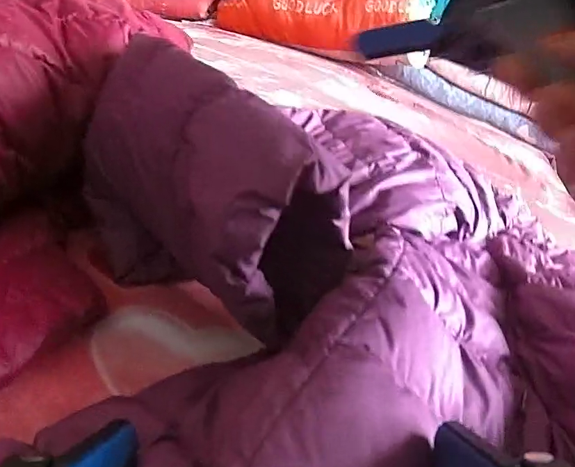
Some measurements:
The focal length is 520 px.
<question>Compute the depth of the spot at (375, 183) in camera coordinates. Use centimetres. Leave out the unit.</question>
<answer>33.0</answer>
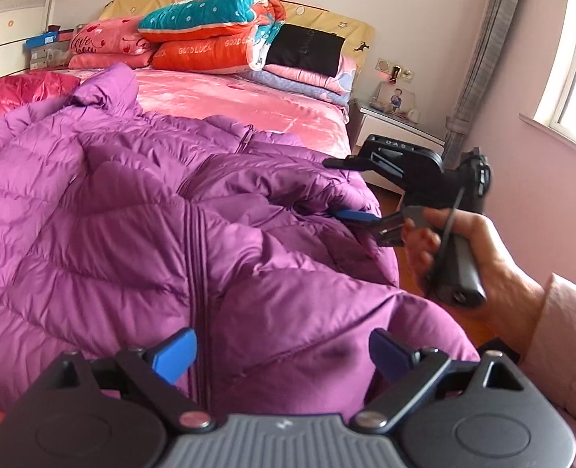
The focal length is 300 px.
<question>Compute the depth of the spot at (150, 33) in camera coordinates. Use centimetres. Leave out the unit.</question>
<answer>114.4</answer>
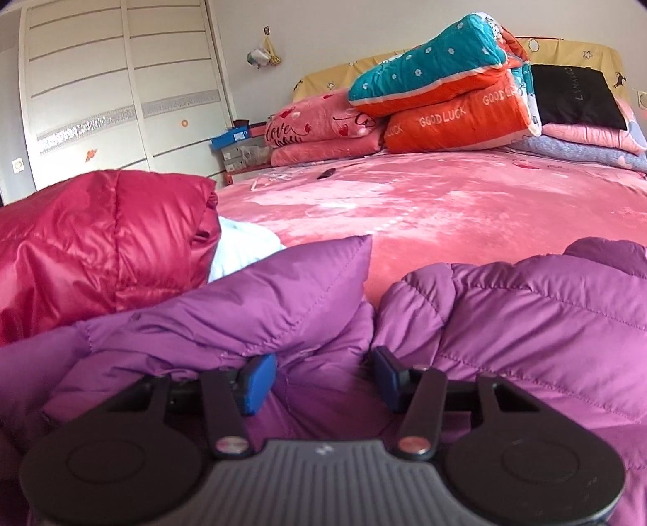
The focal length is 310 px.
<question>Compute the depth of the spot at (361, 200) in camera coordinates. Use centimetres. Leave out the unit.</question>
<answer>55.0</answer>
